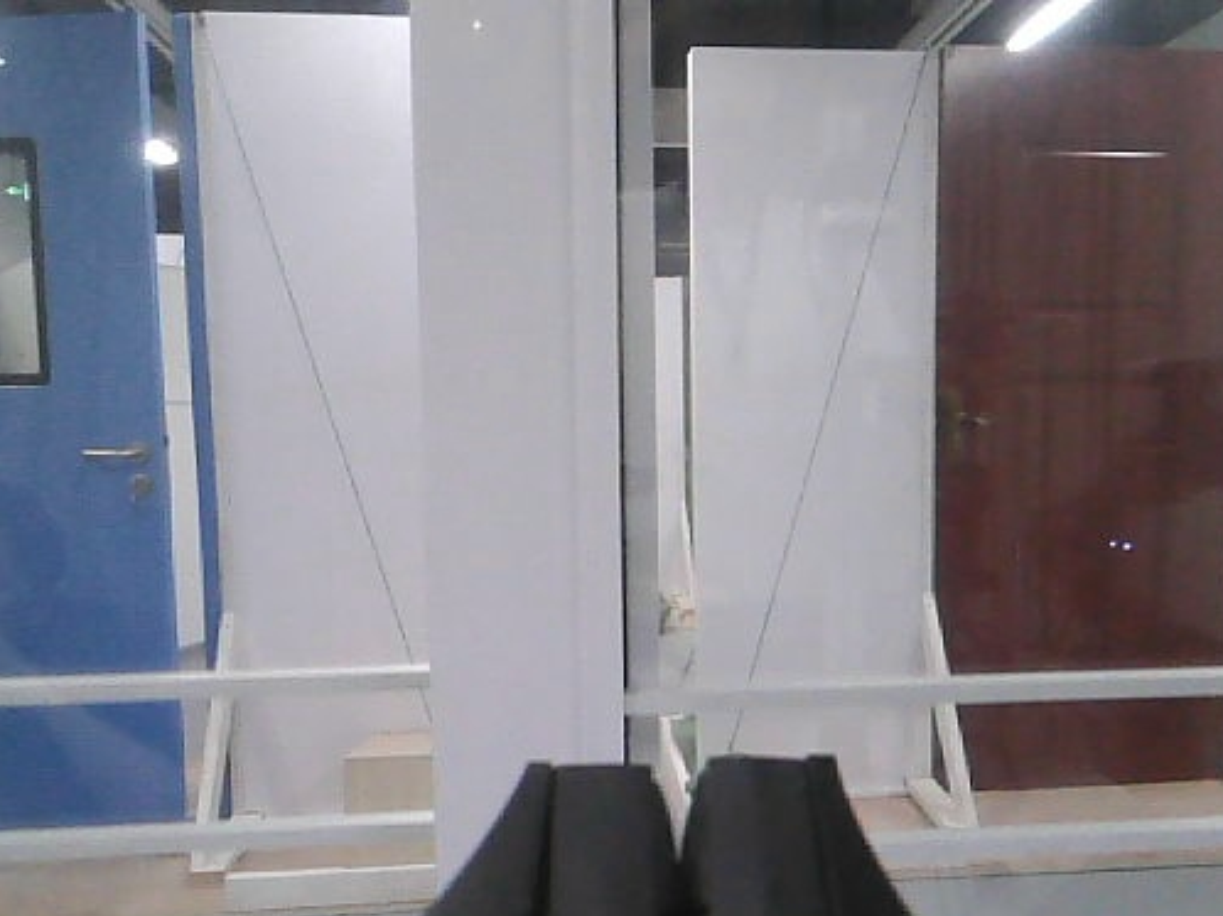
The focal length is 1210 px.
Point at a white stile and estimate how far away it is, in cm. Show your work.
Pixel: (514, 416)
Opposite edges: (426, 442), (620, 437)
Size in the image = √((620 − 426)² + (442 − 437)²) = 194 px
Real size ≈ 7.8 cm
Distance = focal length × real size ÷ size in the image = 1210 × 7.8 ÷ 194 = 48.6 cm
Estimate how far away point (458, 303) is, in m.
0.469
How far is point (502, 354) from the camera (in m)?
0.470
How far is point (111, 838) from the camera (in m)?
0.508
